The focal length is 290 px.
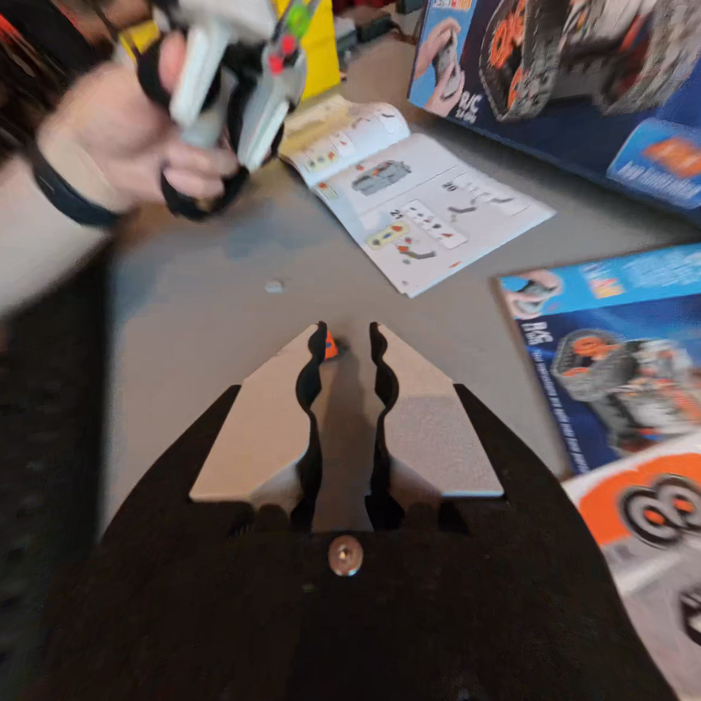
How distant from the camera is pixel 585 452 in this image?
134 millimetres

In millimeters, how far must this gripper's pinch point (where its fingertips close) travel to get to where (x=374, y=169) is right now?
211

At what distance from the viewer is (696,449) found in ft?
0.408

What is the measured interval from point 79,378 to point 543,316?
0.324 m

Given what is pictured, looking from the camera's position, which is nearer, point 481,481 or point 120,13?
point 481,481

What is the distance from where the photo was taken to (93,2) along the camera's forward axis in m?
1.298

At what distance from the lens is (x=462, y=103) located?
0.259 metres

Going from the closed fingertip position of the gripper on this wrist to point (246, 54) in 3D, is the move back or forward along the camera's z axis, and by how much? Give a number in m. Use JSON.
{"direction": "forward", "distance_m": 0.021}

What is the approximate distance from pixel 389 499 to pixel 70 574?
0.568ft

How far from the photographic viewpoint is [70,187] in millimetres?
219

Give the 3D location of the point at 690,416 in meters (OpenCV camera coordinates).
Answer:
(0.151, 0.029, 0.131)

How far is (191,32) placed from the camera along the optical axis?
0.467 feet

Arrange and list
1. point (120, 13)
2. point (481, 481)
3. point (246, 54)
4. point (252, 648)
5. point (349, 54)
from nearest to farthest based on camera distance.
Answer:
point (252, 648) → point (481, 481) → point (246, 54) → point (349, 54) → point (120, 13)

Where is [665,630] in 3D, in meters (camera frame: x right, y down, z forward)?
(0.108, 0.096, 0.101)

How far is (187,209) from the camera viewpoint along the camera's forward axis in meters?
0.222

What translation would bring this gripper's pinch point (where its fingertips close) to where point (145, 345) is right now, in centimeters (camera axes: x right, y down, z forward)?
(-17.2, 0.9, 9.5)

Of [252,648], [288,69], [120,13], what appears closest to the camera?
[252,648]

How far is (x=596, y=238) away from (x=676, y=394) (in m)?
0.113

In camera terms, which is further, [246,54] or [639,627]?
[246,54]

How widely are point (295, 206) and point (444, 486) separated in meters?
0.306

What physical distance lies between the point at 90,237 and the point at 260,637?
331 millimetres

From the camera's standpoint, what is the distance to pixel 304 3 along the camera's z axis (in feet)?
0.360

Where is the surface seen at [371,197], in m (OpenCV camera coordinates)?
(0.019, -0.140, 0.269)

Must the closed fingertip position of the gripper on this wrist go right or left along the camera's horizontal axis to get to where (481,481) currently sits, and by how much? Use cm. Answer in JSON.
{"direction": "right", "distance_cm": 3.1}

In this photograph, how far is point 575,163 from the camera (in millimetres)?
201

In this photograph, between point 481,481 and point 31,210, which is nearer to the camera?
point 481,481
